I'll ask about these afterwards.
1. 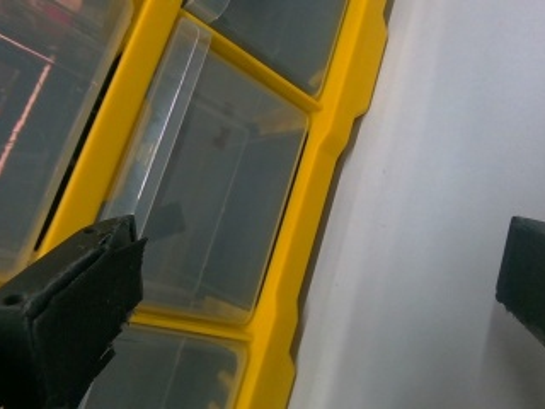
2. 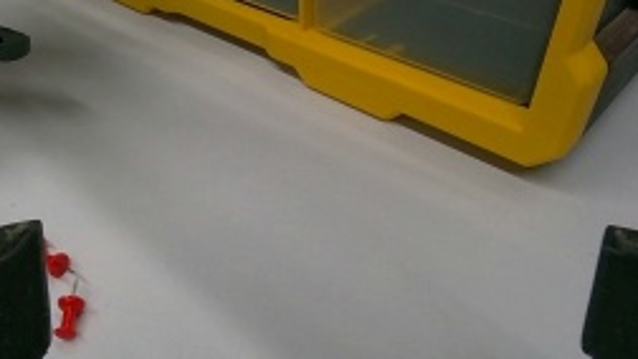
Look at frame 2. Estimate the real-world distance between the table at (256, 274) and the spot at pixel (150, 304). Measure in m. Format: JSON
{"answer_m": 0.038}
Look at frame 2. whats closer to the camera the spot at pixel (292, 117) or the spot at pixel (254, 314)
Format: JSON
{"answer": "spot at pixel (254, 314)"}
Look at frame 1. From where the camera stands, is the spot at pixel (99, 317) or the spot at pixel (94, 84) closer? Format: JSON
{"answer": "spot at pixel (99, 317)"}
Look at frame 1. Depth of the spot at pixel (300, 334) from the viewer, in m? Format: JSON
{"answer_m": 0.187}
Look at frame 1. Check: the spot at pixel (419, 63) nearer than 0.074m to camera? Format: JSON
{"answer": false}
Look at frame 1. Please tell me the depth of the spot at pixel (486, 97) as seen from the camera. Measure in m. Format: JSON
{"answer_m": 0.150}
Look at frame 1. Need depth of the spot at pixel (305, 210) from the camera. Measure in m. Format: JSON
{"answer_m": 0.187}
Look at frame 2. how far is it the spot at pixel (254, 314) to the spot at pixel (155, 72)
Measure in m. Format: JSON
{"answer_m": 0.173}
